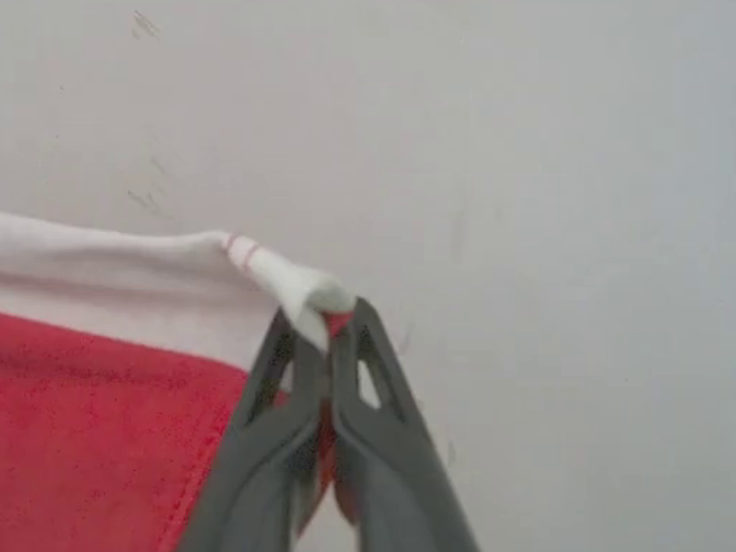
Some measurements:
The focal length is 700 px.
the spot at (x=443, y=170) camera depth:
0.326 m
further back: the spot at (x=486, y=502) or the spot at (x=721, y=315):
The spot at (x=486, y=502)
depth at the spot at (x=671, y=125):
0.301 m
the spot at (x=316, y=30) distance from viewpoint:
0.332 m
the spot at (x=135, y=219) depth from viewpoint:
0.364 m
direct distance the spot at (x=671, y=125)–the spot at (x=13, y=63):
0.329 m
the spot at (x=13, y=63) depth estimate:
0.363 m
the spot at (x=135, y=219) to the spot at (x=443, y=170) dist:
0.163 m
